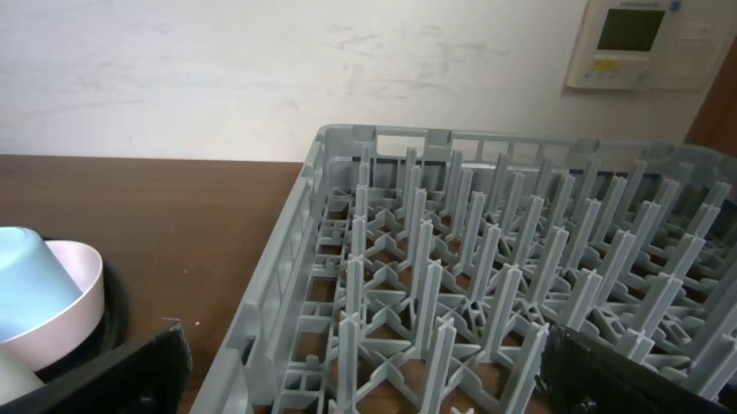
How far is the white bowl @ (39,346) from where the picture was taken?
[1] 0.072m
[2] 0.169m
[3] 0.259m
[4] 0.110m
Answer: [3]
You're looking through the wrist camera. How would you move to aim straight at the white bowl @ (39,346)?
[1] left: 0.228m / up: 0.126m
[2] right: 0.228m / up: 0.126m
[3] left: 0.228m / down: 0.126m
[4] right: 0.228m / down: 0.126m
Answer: [3]
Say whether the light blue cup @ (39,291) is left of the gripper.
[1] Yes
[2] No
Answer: [1]
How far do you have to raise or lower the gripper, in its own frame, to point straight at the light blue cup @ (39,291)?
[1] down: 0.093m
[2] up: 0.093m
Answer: [1]
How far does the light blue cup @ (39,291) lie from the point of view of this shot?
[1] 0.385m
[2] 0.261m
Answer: [2]
